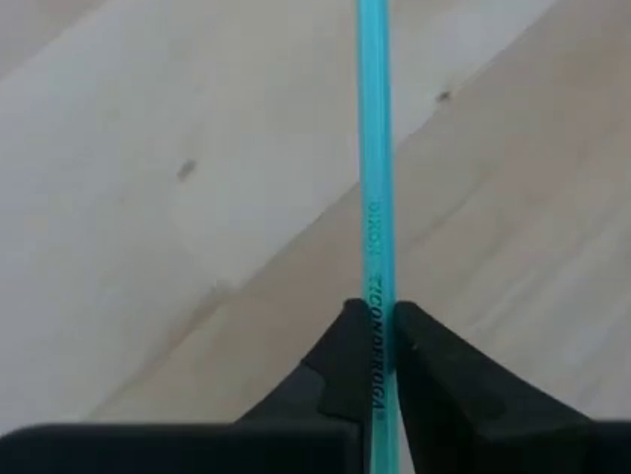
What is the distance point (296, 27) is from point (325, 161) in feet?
0.148

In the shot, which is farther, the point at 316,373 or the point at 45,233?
the point at 45,233

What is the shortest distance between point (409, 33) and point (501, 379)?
0.424ft

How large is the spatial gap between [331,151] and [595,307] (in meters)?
0.104

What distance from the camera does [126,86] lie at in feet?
0.502

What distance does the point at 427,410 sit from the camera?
0.076m

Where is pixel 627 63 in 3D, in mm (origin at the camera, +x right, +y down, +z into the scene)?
(112, -62, 168)

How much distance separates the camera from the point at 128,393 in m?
0.145

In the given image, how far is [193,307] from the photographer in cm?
14.9

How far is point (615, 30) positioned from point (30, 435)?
8.07 inches

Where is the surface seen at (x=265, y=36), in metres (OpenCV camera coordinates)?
(-0.016, -0.064, 0.158)

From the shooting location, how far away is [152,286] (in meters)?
0.148

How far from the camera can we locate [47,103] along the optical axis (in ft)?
0.494

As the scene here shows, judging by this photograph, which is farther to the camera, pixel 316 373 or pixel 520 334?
pixel 520 334

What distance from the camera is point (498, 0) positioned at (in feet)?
0.544

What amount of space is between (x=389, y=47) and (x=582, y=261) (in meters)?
0.097

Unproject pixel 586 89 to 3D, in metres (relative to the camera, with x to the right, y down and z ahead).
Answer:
(0.096, -0.052, 0.166)

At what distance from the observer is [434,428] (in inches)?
2.88

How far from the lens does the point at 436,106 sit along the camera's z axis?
0.527 feet

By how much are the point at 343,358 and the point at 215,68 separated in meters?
0.113
